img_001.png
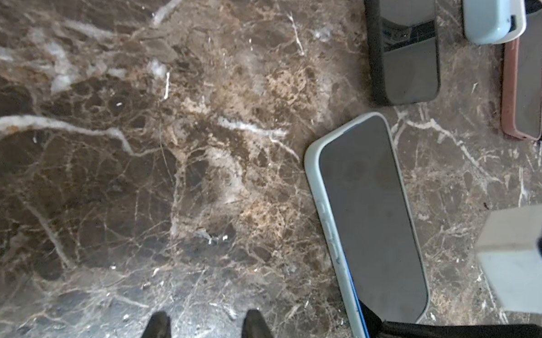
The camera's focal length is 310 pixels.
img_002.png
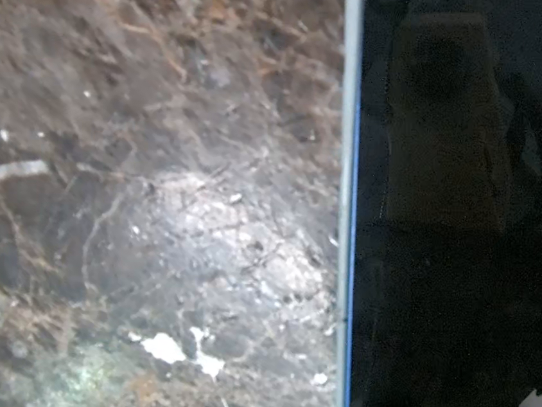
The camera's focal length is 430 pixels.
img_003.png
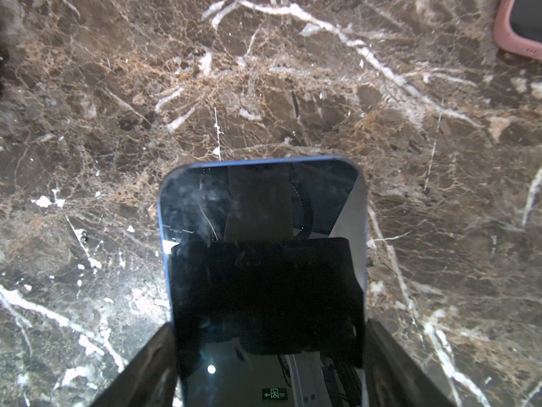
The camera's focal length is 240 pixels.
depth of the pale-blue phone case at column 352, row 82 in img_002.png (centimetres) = 9
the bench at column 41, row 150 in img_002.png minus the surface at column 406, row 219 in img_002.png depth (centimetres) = 3
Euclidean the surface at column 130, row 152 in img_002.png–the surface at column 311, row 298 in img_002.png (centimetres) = 5
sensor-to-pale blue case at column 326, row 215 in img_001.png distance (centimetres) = 20
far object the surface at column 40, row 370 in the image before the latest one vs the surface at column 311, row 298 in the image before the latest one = surface at column 40, row 370 in the image before the latest one
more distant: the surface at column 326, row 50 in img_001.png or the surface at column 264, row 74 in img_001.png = surface at column 326, row 50 in img_001.png
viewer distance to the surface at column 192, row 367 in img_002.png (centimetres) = 12
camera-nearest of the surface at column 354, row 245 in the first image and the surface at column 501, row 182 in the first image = surface at column 354, row 245 in the first image
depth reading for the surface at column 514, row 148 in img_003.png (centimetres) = 15
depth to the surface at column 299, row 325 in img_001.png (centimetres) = 20
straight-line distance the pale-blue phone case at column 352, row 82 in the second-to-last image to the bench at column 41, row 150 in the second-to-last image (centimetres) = 7
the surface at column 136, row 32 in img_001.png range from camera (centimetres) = 13
